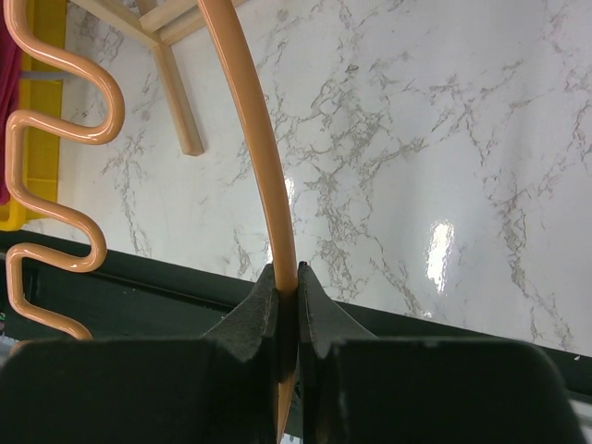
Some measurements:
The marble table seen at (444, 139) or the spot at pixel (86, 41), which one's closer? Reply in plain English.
When the spot at pixel (86, 41) and the marble table seen at (444, 139) are compared by distance to the camera, the closer is the marble table seen at (444, 139).
